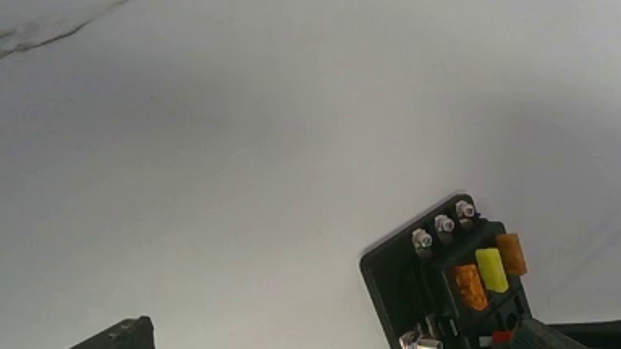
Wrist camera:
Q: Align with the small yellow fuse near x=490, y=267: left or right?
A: right
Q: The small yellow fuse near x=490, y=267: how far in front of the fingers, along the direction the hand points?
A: Around 8.2 centimetres forward.
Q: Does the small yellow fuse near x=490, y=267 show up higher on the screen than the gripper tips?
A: Yes.
